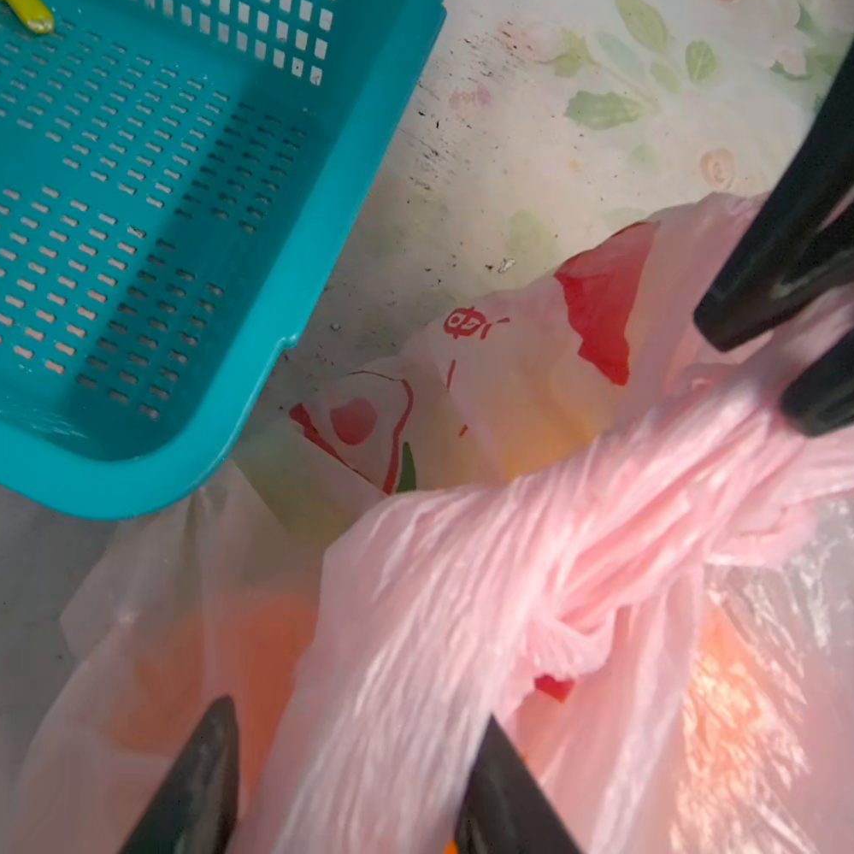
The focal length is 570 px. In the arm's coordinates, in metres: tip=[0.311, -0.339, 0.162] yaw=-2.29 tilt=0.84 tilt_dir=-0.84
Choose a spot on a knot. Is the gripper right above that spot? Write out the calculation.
Knot: at (591, 565)
Where the gripper would land: (338, 722)
Gap right in the picture ≈ 0.042 m
Gap up in the picture ≈ 0.022 m
Picture right, in the arm's axes = (cos(yaw), sin(yaw)) = (cos(-2.29), sin(-2.29)) = (-0.659, -0.752)
Picture up, in the arm's axes = (-sin(yaw), cos(yaw)) = (0.752, -0.659)
Move = gap right × picture right + gap up × picture up = 0.042 × (-0.659, -0.752) + 0.022 × (0.752, -0.659) = (-0.011, -0.046) m
Goal = tip + move = (0.311, -0.339) + (-0.011, -0.046) = (0.300, -0.385) m
Length of the move = √((-0.011)² + (-0.046)²) = 0.047 m
Lined up (within 0.02 m)? 0.047 ≥ 0.02, so no
